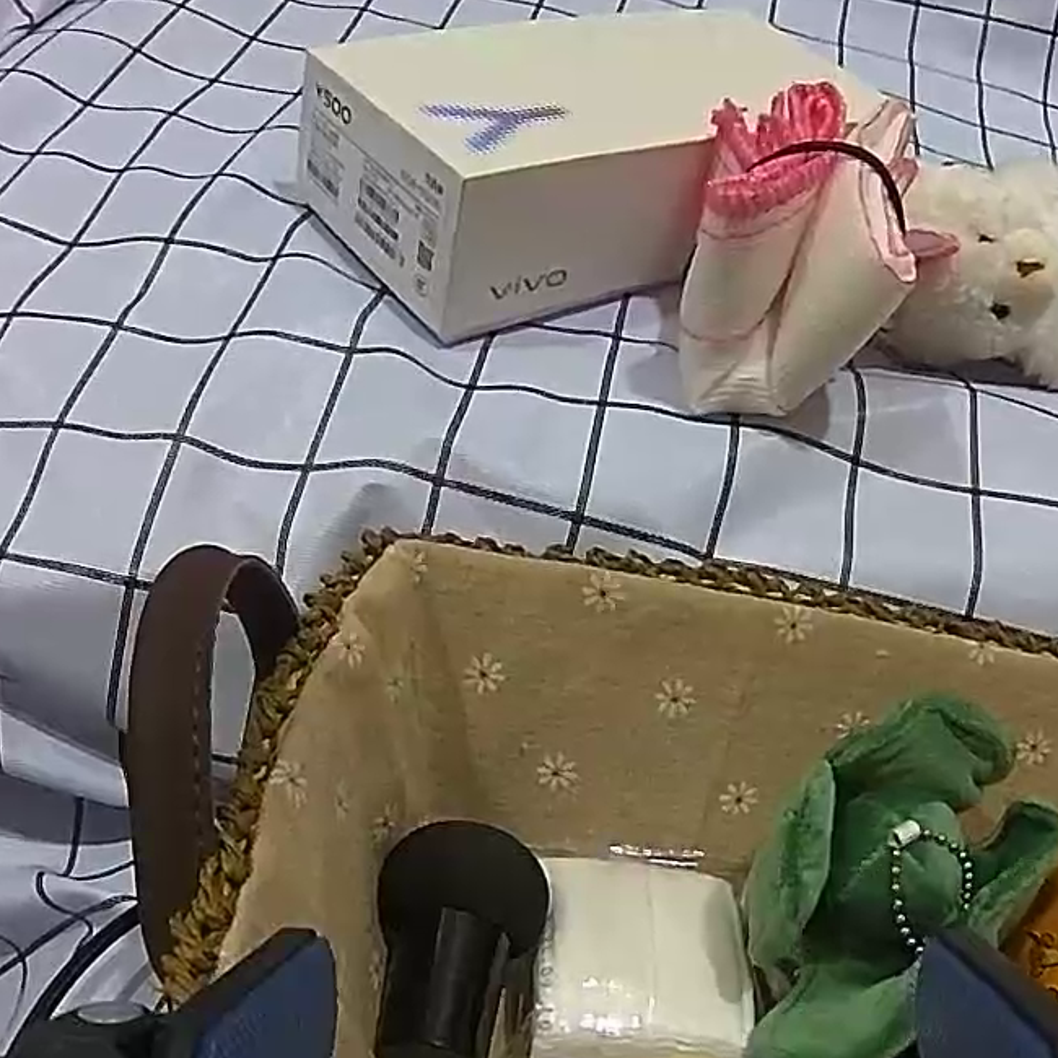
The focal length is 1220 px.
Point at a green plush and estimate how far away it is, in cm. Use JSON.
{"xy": [817, 904], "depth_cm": 24.4}
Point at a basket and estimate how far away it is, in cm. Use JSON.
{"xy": [555, 699], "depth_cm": 28.9}
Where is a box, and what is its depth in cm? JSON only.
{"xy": [520, 170], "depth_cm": 28.9}
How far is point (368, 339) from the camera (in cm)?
30.7
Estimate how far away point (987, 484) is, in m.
0.32
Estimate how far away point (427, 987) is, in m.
0.24
